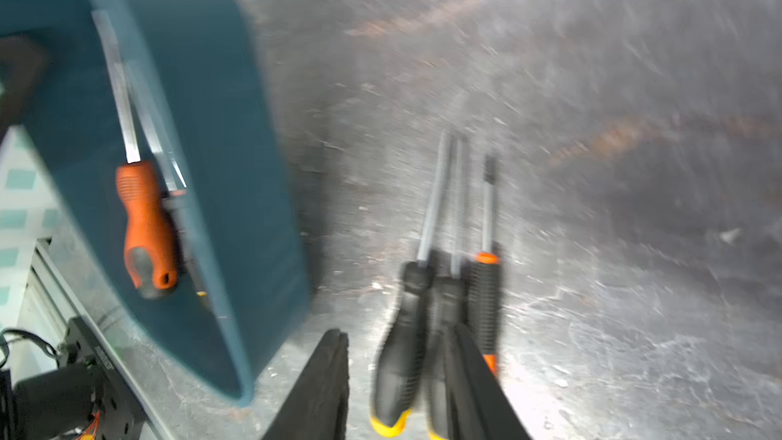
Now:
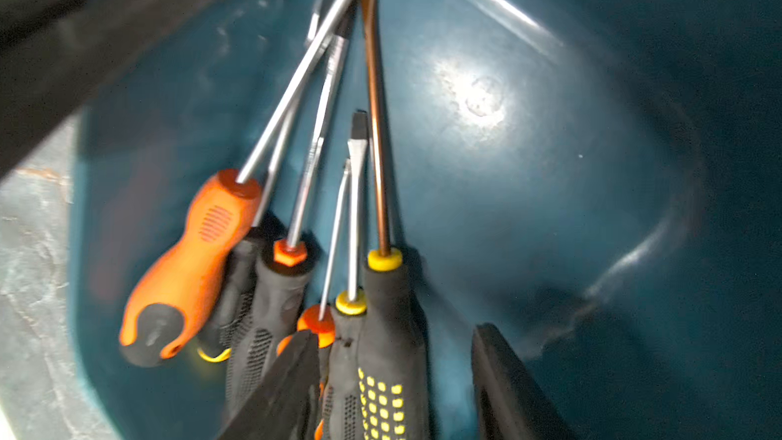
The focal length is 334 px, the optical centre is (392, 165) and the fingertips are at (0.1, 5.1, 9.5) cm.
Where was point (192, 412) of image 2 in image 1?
[198, 323]
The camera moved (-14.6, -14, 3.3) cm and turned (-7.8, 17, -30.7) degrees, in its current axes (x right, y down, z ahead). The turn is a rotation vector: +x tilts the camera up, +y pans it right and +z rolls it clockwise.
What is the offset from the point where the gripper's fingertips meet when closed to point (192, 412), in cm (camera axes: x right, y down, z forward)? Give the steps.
Match in image 1: (198, 323)
Lens distortion: small
With the camera's turn undone = (198, 323) rotated by (7.8, -17, 30.7) degrees = (-15, 131)
Disparity in y = 131 - 412 = -281 px
Pixels from centre = 131 - 165 = -34 px
Depth = (focal length · move down - pixels from centre · move ahead) / disparity = (334 · (-14) - (-34) · 3.3) / (-281) = (-4676 - (-112.2)) / (-281) = -4563.8 / (-281) = 16.2 cm
Right of the camera ≈ -9.7 cm
Down from the camera ≈ 11.2 cm
From the fingertips = (right, down, depth) - fingertips = (-9.7, 11.2, 16.2) - (0.1, 5.1, 9.5) = (-9.8, 6.1, 6.7) cm
If I closed now, would that point be between the fingertips? no
